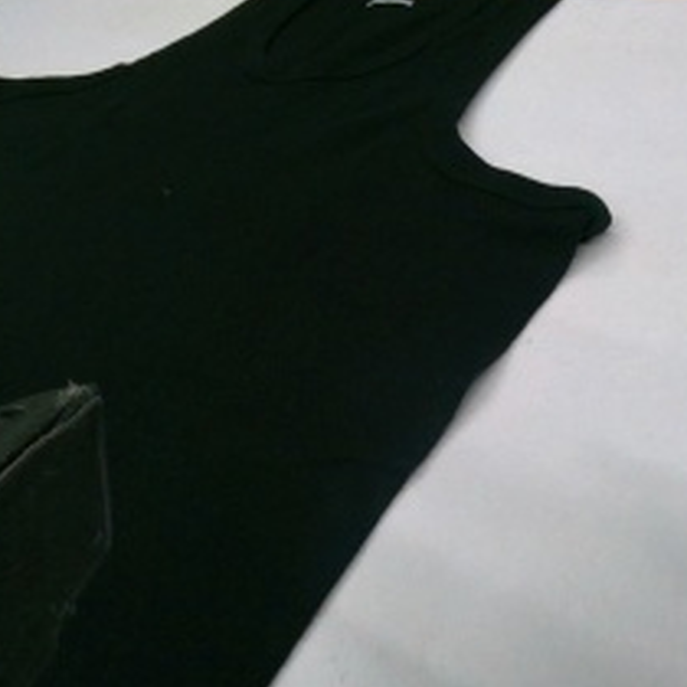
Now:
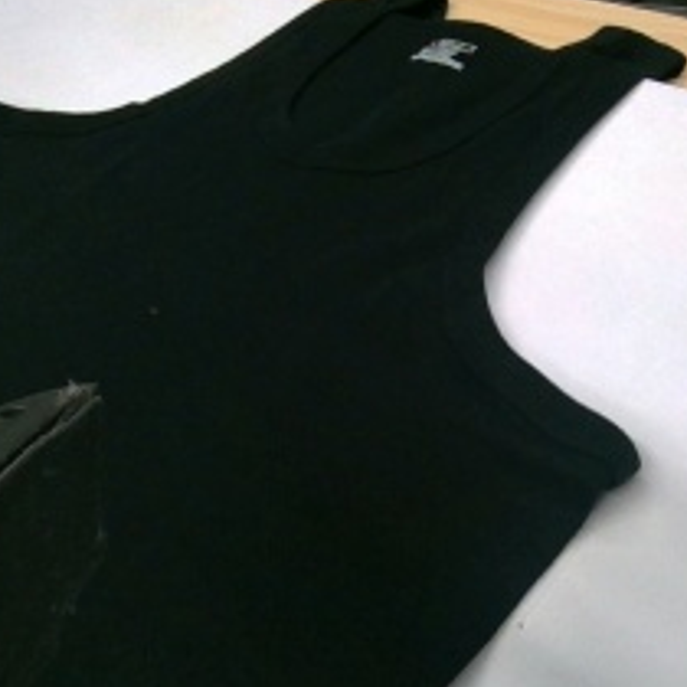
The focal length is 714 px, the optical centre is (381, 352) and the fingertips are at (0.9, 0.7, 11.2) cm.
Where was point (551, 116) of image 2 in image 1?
[495, 21]
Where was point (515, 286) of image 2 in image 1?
[486, 130]
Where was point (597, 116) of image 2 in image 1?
[534, 19]
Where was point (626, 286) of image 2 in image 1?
[580, 116]
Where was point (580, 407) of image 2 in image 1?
[553, 187]
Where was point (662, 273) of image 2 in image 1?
[608, 105]
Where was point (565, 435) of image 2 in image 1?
[540, 202]
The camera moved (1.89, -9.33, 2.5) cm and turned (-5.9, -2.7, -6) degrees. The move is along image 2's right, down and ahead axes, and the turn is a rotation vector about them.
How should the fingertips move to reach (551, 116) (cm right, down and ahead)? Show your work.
Match in image 1: (495, 21)
Lens distortion: small
With the camera's turn undone = (495, 21) rotated by (5.9, 2.7, 6) degrees = (577, -60)
Parallax in y = -60 − 116 = -176 px
Pixels from centre = -60 − 352 = -412 px
Depth = (focal length × move down − pixels from centre × move ahead) / parallax = (714 × (-9.33) − (-412) × 2.5) / (-176) = (-6661.62 − (-1030)) / (-176) = -5631.62 / (-176) = 32.0 cm
Right of the camera = (x − centre x) × depth / focal length = (551 − 381) × 32.0 / 714 = 7.6 cm
Down from the camera = (y − centre y) × depth / focal length = (116 − 352) × 32.0 / 714 = -10.6 cm
From the fingertips = (right, down, depth) − fingertips = (7.6, -10.6, 32.0) − (0.9, 0.7, 11.2) = (6.7, -11.3, 20.8) cm
Between the fingers? no
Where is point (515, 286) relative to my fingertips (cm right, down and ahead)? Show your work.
Match in image 1: (486, 130)
Lens distortion: small
With the camera's turn undone = (486, 130) rotated by (5.9, 2.7, 6) degrees = (553, 59)
Parallax in y = 59 − 286 = -227 px
Pixels from centre = 59 − 352 = -293 px
Depth = (focal length × move down − pixels from centre × move ahead) / parallax = (714 × (-9.33) − (-293) × 2.5) / (-227) = (-6661.62 − (-732.5)) / (-227) = -5929.12 / (-227) = 26.1 cm
Right of the camera = (x − centre x) × depth / focal length = (515 − 381) × 26.1 / 714 = 4.9 cm
Down from the camera = (y − centre y) × depth / focal length = (286 − 352) × 26.1 / 714 = -2.4 cm
From the fingertips = (right, down, depth) − fingertips = (4.9, -2.4, 26.1) − (0.9, 0.7, 11.2) = (4.0, -3.1, 14.9) cm
Between the fingers? no
